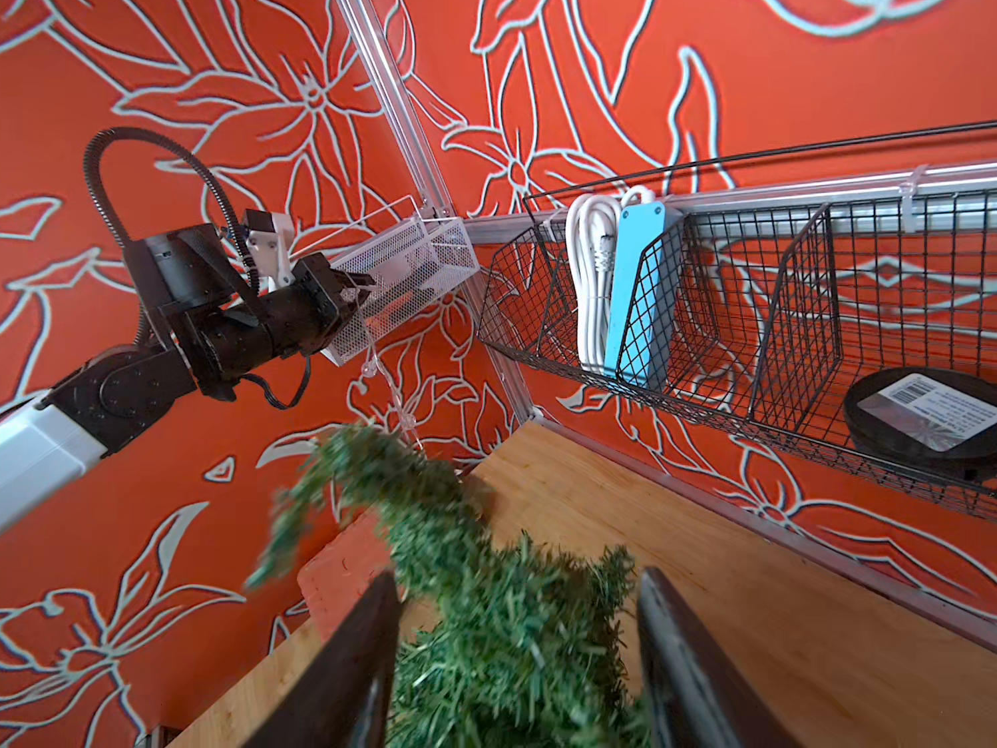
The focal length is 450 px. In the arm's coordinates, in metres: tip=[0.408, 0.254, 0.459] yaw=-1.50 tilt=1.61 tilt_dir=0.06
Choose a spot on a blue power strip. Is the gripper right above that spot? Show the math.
Blue power strip: pixel (647, 219)
Where the gripper would land: below the picture
Error right in the picture ≈ 0.108 m
Error up in the picture ≈ 0.341 m
Picture right, in the arm's axes = (cos(yaw), sin(yaw)) = (cos(-1.50), sin(-1.50)) = (0.071, -0.997)
Picture up, in the arm's axes = (-sin(yaw), cos(yaw)) = (0.997, 0.071)
Move = error right * picture right + error up * picture up = 0.108 * (0.071, -0.997) + 0.341 * (0.997, 0.071) = (0.348, -0.083) m
Target = tip + move = (0.408, 0.254) + (0.348, -0.083) = (0.756, 0.171) m
Length of the move = sqrt(0.348^2 + (-0.083)^2) = 0.358 m
Lined up (within 0.02 m)? 0.358 >= 0.02, so no
